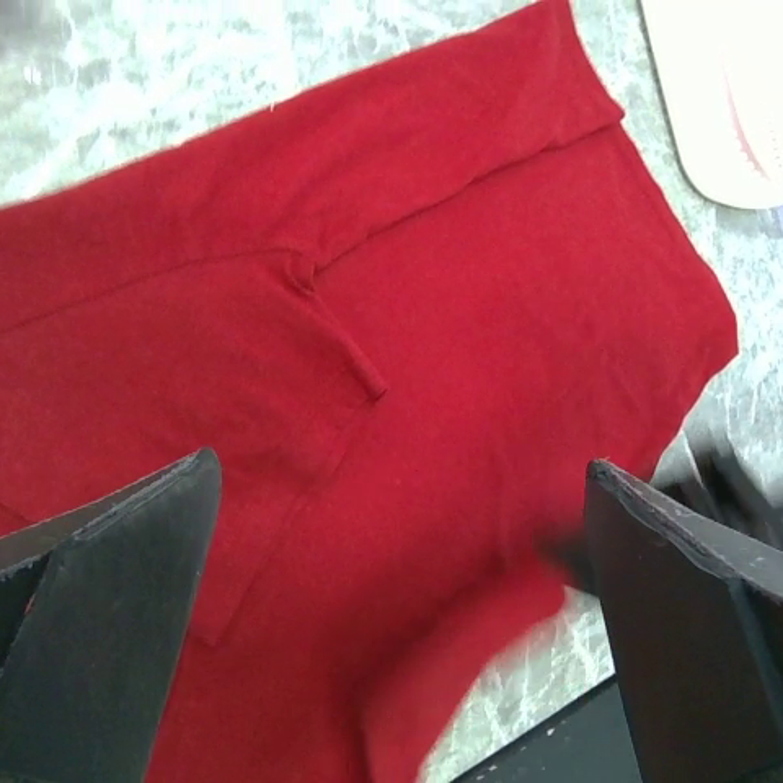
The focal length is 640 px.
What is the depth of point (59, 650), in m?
0.085
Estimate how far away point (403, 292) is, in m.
0.422
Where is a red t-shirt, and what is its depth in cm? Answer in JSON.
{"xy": [439, 232], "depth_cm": 44.9}
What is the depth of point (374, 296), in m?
0.409
